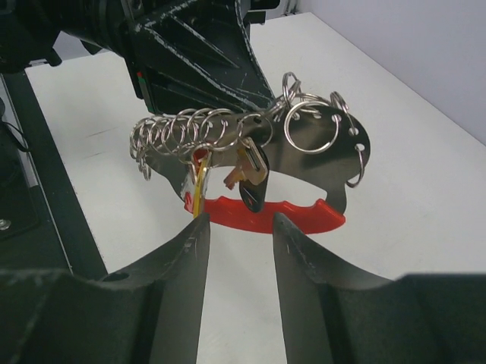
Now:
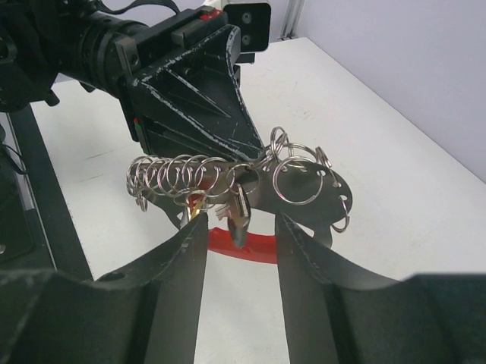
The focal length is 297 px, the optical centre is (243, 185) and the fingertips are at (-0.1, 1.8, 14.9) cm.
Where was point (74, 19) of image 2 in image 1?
out of view
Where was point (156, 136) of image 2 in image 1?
[160, 90]
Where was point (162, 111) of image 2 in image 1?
[166, 59]
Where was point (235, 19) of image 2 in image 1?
out of view
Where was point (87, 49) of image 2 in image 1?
[89, 0]
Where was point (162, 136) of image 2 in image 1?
[166, 89]
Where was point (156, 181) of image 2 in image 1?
[161, 141]
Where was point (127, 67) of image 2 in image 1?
[129, 13]
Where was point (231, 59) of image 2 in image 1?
[240, 9]
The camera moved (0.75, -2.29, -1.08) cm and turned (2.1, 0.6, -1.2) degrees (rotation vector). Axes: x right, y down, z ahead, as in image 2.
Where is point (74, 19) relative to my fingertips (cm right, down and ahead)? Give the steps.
Match in image 1: out of view, so can't triangulate
Depth by eye ~ 21.2 cm
Right of the camera ~ -12.3 cm
Down from the camera ~ -12.1 cm
From the fingertips = (right, down, depth) - fingertips = (-12.3, -12.1, 21.2) - (-0.1, 1.8, 14.9) = (-12.2, -13.9, 6.3) cm
Between the fingers? no
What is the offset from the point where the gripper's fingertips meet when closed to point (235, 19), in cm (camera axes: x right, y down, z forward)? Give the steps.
Match in image 1: out of view, so can't triangulate
Depth by eye ~ 24.7 cm
Right of the camera ~ -0.7 cm
Down from the camera ~ -14.0 cm
From the fingertips = (right, down, depth) - fingertips = (-0.7, -14.0, 24.7) - (-0.1, 1.8, 14.9) = (-0.6, -15.8, 9.8) cm
Between the fingers? no
